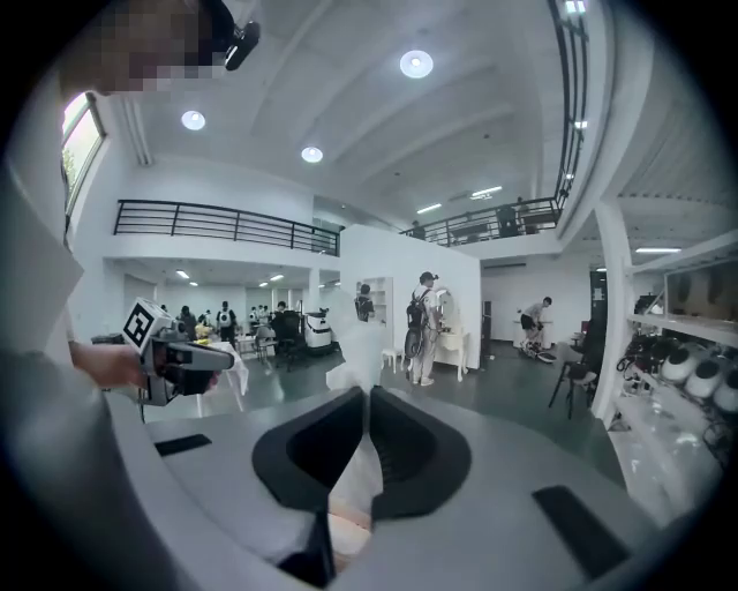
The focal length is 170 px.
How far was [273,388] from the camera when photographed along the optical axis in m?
2.310

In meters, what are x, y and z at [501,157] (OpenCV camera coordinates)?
(4.097, -4.393, 3.724)

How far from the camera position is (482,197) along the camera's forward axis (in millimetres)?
5984

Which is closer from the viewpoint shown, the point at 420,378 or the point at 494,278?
the point at 420,378

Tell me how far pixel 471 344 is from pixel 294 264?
4383 millimetres

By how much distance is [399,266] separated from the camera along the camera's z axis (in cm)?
379.3

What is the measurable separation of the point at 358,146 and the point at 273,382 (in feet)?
20.194

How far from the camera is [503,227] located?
369.7cm

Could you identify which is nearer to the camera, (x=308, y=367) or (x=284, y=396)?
(x=284, y=396)

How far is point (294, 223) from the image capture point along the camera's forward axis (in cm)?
442.0

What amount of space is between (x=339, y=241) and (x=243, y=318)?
205.99 inches

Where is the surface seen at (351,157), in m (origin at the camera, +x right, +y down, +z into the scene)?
(-0.584, -4.351, 4.481)

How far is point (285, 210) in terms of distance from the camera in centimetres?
432.3

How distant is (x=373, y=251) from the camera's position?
4260 millimetres

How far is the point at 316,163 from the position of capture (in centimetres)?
451.5

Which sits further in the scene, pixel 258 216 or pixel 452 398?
pixel 258 216

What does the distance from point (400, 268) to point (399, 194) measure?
444.0 centimetres
